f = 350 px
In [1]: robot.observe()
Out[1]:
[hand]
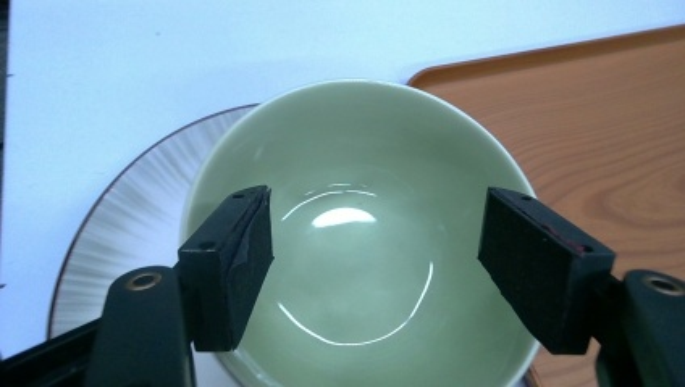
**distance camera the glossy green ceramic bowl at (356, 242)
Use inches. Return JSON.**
{"result_in": 7.0}

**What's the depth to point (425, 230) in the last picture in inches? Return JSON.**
{"result_in": 6.8}

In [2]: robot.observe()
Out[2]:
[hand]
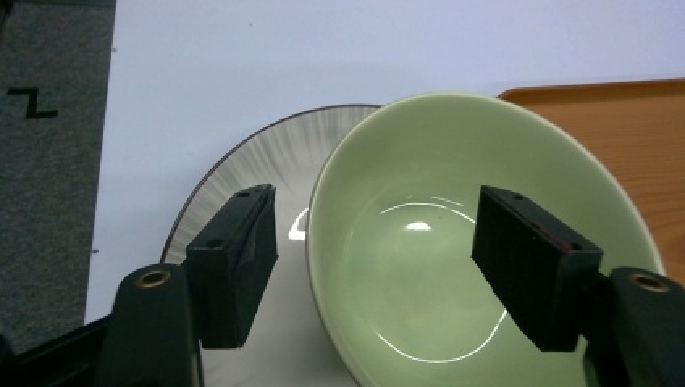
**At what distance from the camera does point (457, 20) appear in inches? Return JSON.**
{"result_in": 10.5}

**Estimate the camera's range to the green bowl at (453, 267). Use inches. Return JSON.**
{"result_in": 6.9}

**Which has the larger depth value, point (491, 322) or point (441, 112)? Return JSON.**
{"result": "point (491, 322)"}

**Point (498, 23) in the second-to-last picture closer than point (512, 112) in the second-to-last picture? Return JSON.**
{"result": false}

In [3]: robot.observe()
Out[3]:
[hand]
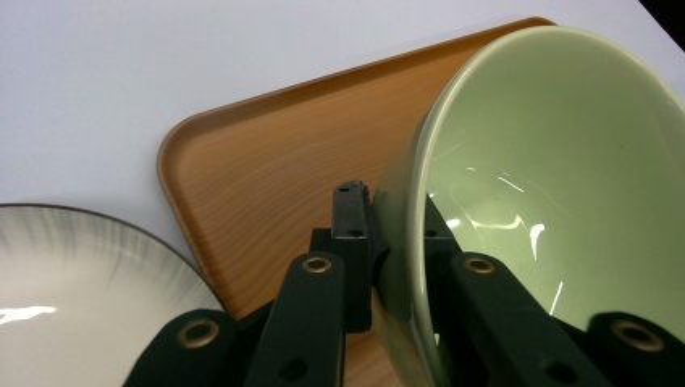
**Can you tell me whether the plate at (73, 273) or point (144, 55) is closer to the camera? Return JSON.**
{"result": "plate at (73, 273)"}

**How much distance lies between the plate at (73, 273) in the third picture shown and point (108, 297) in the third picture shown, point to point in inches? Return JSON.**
{"result_in": 0.7}

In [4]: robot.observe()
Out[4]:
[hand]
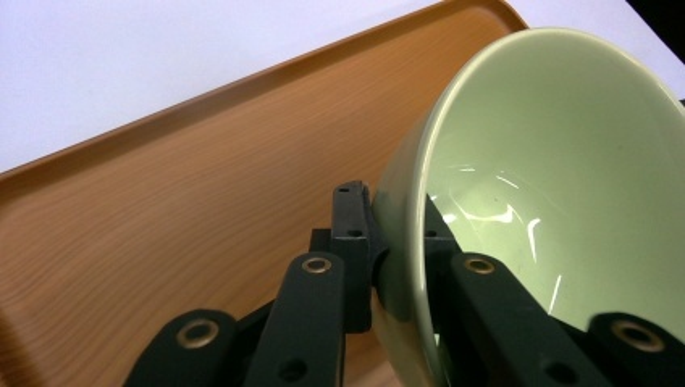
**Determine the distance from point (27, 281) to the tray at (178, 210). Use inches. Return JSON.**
{"result_in": 2.5}

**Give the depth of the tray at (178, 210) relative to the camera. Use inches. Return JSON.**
{"result_in": 6.7}

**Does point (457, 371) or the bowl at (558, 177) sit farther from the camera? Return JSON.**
{"result": "bowl at (558, 177)"}

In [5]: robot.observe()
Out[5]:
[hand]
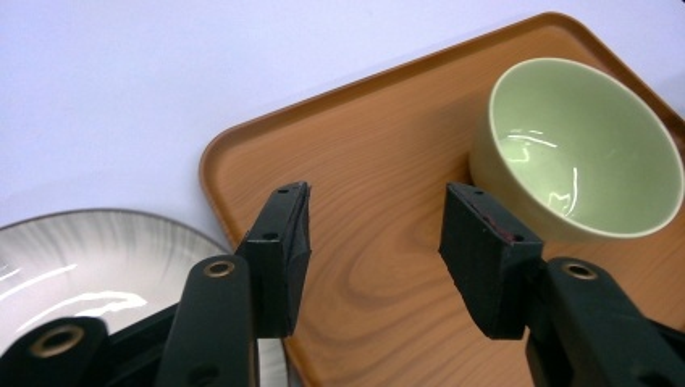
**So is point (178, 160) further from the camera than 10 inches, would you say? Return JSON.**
{"result": false}

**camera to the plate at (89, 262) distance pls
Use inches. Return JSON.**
{"result_in": 7.0}

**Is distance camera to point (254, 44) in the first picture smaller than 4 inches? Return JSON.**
{"result": false}

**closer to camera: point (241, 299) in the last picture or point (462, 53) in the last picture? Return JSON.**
{"result": "point (241, 299) in the last picture"}

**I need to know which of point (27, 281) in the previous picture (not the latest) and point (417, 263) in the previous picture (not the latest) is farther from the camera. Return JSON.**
{"result": "point (27, 281) in the previous picture (not the latest)"}

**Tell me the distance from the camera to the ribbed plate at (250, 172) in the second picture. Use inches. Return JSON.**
{"result_in": 6.5}

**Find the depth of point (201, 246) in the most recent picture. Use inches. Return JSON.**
{"result_in": 7.0}

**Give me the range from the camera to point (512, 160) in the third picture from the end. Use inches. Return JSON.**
{"result_in": 6.4}

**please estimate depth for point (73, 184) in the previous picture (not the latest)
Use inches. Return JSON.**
{"result_in": 6.2}

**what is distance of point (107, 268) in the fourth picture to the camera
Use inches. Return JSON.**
{"result_in": 6.0}

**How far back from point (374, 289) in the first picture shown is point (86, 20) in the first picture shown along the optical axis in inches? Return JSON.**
{"result_in": 2.1}

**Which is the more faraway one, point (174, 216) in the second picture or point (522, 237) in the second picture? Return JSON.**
{"result": "point (174, 216) in the second picture"}

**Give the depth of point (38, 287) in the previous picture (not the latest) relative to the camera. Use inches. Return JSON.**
{"result_in": 5.6}

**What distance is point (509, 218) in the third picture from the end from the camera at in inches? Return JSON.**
{"result_in": 6.5}

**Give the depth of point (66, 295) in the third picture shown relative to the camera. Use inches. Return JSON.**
{"result_in": 6.1}

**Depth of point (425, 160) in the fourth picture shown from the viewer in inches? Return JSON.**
{"result_in": 3.0}

